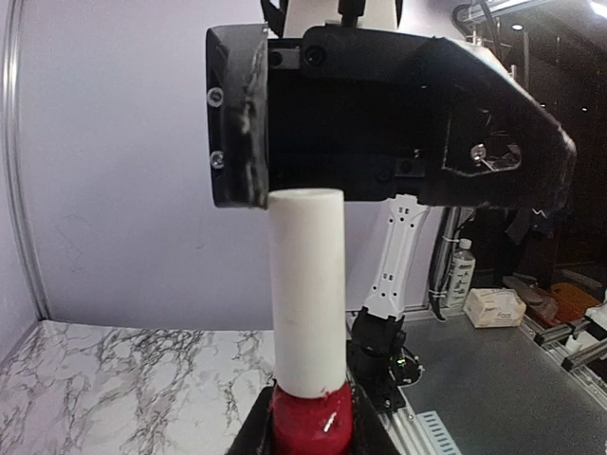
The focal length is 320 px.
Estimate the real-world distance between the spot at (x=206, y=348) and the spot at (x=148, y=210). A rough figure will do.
302 millimeters
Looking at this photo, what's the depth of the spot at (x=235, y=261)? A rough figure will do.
664 millimeters
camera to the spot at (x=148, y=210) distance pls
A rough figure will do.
597 millimeters
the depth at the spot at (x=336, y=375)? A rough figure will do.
64 millimeters
